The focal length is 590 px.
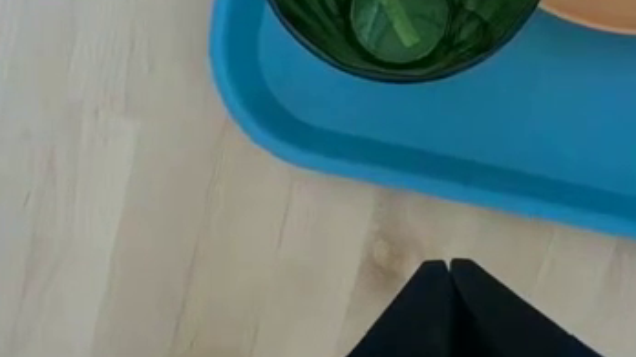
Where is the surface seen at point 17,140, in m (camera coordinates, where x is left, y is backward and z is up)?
(0.172, -0.362, 0.022)

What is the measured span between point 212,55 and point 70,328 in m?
0.184

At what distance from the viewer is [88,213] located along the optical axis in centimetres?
36.2

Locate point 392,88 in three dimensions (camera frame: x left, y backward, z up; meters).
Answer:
(-0.043, -0.338, 0.051)

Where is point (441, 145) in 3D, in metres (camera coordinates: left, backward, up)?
(-0.072, -0.339, 0.019)

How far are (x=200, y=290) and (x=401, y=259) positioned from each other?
4.74 inches

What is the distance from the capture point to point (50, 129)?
360 mm

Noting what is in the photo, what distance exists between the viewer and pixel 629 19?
311 mm

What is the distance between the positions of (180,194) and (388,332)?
29.4 cm

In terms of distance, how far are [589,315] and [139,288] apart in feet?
0.884

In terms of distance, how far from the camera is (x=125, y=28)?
35.0 centimetres

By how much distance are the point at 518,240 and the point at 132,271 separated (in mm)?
229

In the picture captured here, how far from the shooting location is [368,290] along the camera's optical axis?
35.0 centimetres

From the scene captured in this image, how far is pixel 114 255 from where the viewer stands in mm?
363

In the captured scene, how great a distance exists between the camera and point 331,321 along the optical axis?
1.161 feet

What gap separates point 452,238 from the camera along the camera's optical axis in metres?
0.343

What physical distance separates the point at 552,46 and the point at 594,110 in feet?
0.147

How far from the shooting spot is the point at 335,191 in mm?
347
